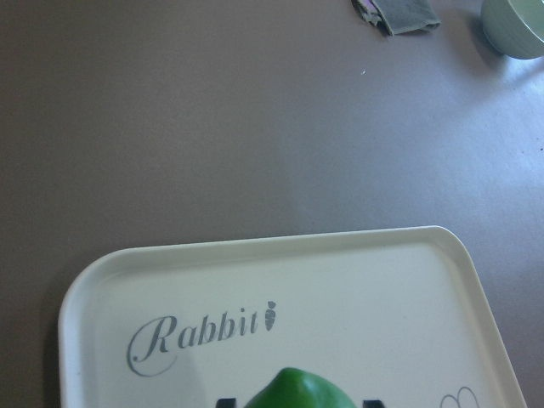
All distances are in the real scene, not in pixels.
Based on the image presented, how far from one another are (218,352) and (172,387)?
1.14 inches

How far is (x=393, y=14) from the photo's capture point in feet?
1.464

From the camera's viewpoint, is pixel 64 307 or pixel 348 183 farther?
pixel 348 183

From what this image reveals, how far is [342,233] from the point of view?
0.896 feet

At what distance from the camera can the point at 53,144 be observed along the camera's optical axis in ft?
0.707

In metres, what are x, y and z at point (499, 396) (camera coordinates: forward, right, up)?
(0.301, 0.174, -0.146)

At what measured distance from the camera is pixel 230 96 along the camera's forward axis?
0.292 metres

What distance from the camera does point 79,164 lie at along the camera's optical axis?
21.8 centimetres

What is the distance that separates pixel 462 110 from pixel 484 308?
240mm

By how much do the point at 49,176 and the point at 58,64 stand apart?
0.247 ft

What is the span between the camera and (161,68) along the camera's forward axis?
271 millimetres

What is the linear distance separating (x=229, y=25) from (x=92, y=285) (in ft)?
0.764

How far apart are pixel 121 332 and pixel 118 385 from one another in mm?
24

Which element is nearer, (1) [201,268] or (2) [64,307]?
(2) [64,307]

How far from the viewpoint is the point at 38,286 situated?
0.611 ft

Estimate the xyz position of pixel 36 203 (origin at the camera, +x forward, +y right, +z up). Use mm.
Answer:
(200, -119, 1)

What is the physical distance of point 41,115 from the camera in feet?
0.718

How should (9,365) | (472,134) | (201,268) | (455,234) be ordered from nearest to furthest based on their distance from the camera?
(9,365) → (201,268) → (455,234) → (472,134)

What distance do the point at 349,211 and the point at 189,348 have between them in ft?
0.521

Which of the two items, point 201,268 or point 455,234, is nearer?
point 201,268

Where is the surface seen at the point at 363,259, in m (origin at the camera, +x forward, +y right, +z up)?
(0.289, 0.066, -0.039)

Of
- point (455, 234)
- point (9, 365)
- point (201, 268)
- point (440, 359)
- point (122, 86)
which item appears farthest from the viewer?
point (455, 234)

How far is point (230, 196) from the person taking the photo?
10.14 inches
